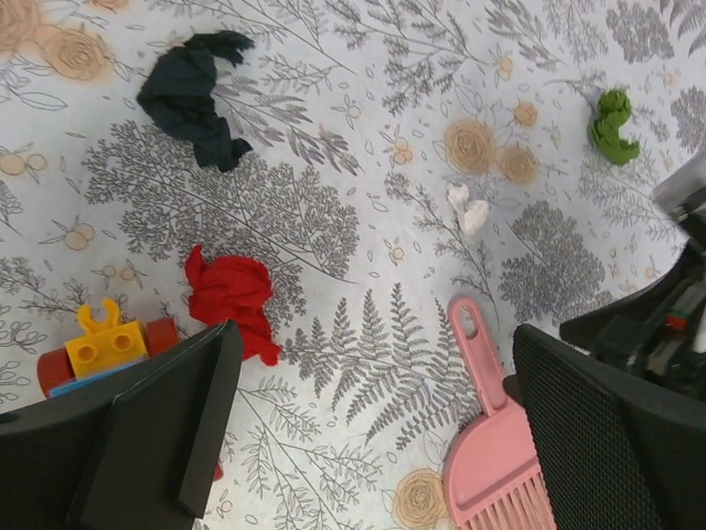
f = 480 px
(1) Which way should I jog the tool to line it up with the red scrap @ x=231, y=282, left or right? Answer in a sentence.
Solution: With the gripper as reference, the red scrap @ x=231, y=282 sits to the left.
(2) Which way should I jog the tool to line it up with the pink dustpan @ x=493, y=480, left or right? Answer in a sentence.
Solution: With the gripper as reference, the pink dustpan @ x=493, y=480 sits to the right.
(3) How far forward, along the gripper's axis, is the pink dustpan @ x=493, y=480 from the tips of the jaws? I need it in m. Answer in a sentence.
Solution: Depth-wise, along the approach, the pink dustpan @ x=493, y=480 lies in front of the fingers by 0.016 meters.
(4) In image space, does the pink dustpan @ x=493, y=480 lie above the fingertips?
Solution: No.
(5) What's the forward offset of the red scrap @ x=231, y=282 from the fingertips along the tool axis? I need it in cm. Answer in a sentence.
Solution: In the gripper's forward direction, the gap from the tips to the red scrap @ x=231, y=282 measures 7.2 centimeters.
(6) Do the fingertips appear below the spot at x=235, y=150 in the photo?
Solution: Yes.
